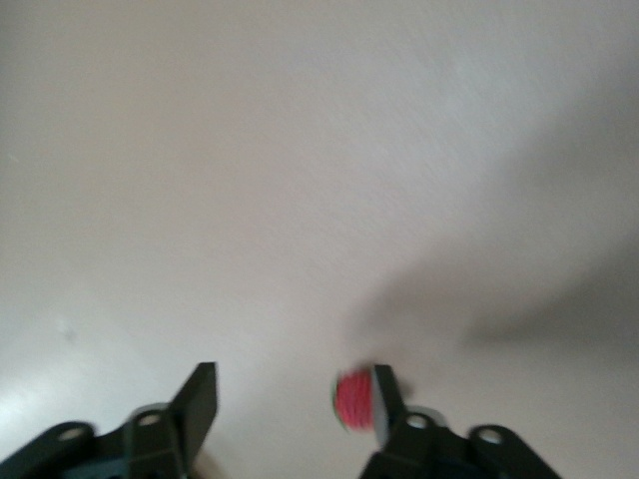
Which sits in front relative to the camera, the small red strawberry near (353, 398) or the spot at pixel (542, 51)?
The spot at pixel (542, 51).

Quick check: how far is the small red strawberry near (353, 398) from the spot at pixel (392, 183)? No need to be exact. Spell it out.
Thirteen centimetres.

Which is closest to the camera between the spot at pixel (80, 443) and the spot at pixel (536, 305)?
The spot at pixel (80, 443).

